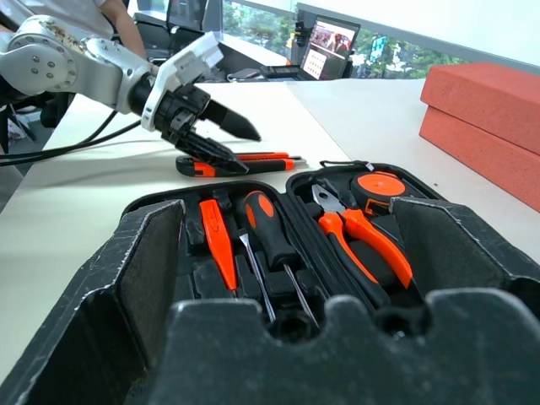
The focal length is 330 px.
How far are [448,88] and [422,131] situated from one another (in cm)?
8.5

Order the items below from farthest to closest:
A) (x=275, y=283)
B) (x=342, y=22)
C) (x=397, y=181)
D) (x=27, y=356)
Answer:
(x=342, y=22), (x=397, y=181), (x=275, y=283), (x=27, y=356)

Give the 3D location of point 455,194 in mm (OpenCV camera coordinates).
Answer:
(218, -7, 384)

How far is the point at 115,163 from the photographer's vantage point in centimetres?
39.2

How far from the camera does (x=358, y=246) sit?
0.272 meters

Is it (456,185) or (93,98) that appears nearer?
(93,98)

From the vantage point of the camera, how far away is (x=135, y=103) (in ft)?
1.116

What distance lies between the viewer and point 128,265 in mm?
62

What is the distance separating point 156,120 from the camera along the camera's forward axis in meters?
0.332

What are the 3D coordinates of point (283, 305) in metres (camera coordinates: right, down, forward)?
(0.011, 0.073, 0.230)

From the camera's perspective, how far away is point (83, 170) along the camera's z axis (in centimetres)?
37.6

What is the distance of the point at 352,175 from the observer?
0.349 m

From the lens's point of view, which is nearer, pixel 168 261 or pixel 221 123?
pixel 168 261

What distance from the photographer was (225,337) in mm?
45

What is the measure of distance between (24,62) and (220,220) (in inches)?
8.67

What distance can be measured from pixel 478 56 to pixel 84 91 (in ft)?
2.493

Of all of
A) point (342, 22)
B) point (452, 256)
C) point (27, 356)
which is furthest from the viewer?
point (342, 22)

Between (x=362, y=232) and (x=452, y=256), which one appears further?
(x=362, y=232)

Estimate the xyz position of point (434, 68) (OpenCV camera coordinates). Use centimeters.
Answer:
(22.3, -17.7, 44.3)

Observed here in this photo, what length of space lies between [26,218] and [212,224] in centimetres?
18.0

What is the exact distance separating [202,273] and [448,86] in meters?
0.387

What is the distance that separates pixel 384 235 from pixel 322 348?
246 mm

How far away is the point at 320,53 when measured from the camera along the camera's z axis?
1001mm
